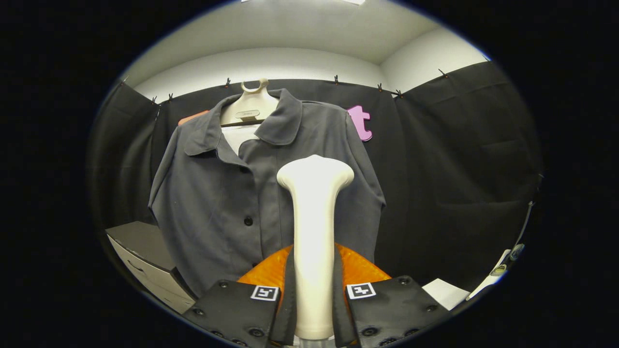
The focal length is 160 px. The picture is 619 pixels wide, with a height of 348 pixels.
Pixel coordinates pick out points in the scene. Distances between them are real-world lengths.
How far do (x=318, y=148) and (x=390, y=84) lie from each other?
1.837m

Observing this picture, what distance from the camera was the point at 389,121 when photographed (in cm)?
104.2

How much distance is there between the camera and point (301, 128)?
0.913ft

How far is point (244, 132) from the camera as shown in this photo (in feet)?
0.850

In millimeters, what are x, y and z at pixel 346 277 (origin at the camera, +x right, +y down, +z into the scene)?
(22, 72, 82)

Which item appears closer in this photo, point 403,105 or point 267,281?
point 267,281

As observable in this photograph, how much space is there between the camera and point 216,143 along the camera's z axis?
0.235 meters

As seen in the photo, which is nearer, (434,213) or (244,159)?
(244,159)

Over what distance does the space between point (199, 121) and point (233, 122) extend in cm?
9.0

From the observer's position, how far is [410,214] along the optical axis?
99.0cm

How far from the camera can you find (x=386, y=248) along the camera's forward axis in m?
0.979

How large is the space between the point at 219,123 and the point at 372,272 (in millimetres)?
341

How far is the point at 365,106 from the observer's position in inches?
40.26

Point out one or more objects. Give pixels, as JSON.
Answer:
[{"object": "hanger", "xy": [250, 108]}]

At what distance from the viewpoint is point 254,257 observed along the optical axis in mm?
220

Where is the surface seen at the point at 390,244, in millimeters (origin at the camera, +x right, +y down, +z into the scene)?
(581, 546, 985)

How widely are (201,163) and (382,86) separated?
1.705 meters

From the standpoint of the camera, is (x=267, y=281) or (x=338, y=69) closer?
(x=267, y=281)
